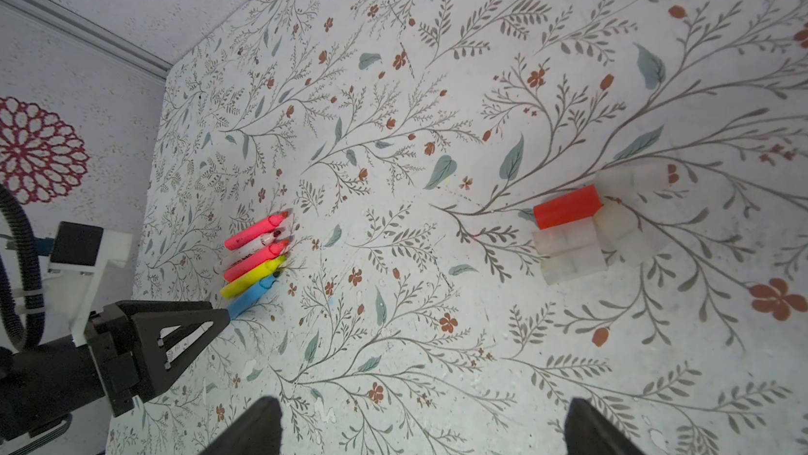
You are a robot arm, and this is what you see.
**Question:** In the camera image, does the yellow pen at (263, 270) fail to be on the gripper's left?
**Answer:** No.

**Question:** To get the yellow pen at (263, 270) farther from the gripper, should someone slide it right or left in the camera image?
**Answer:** Left.

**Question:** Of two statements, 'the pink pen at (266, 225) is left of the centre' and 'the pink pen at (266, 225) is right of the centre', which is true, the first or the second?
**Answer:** The first.

